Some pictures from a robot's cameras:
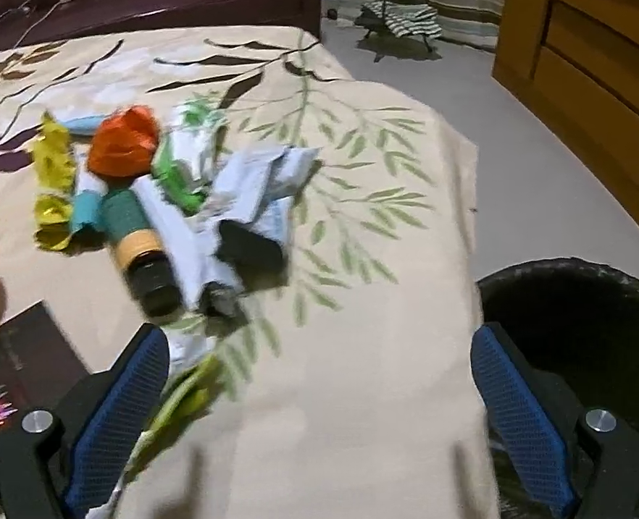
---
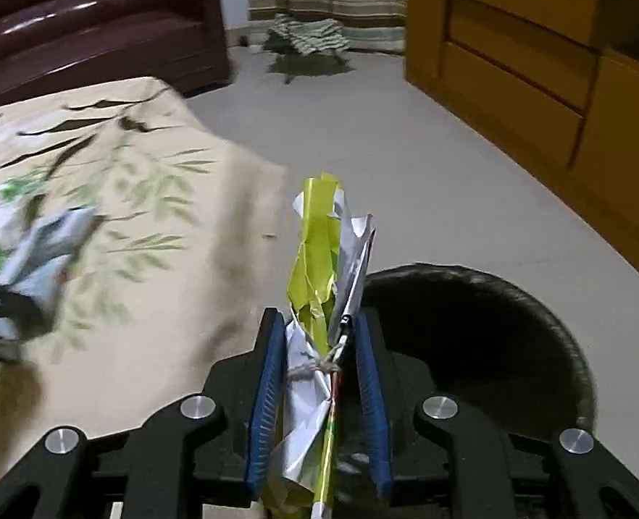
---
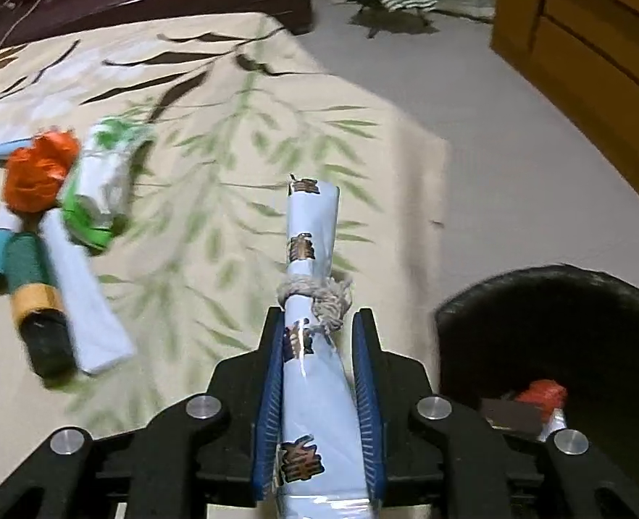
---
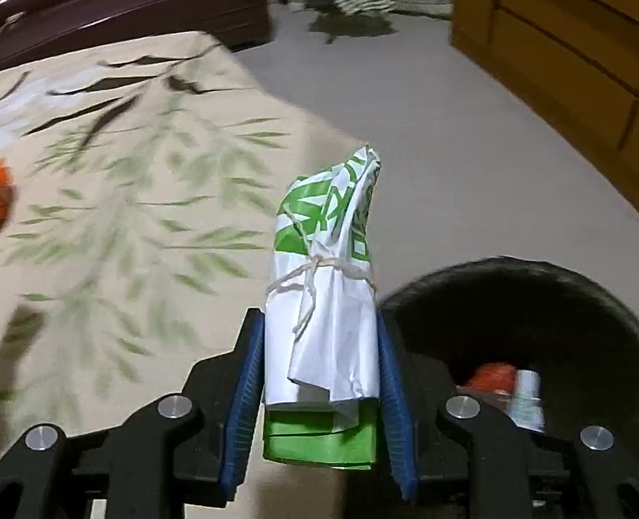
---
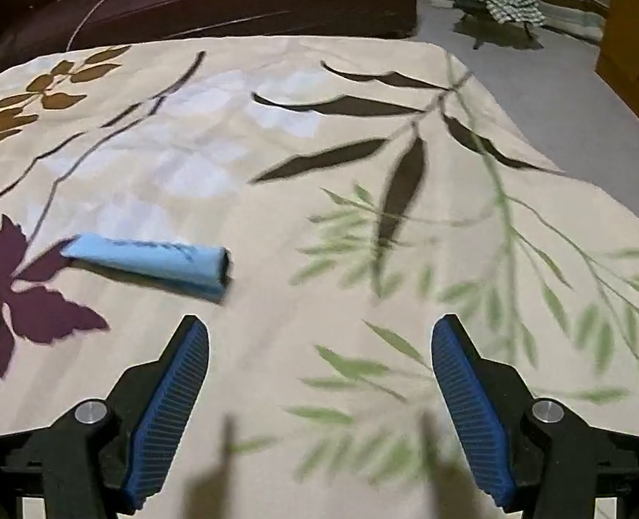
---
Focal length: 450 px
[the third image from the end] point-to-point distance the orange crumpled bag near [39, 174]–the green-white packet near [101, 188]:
4 cm
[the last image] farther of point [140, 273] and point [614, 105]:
Point [614, 105]
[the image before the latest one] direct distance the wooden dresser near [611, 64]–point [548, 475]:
128 cm
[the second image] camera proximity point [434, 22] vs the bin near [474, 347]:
The bin near [474, 347]
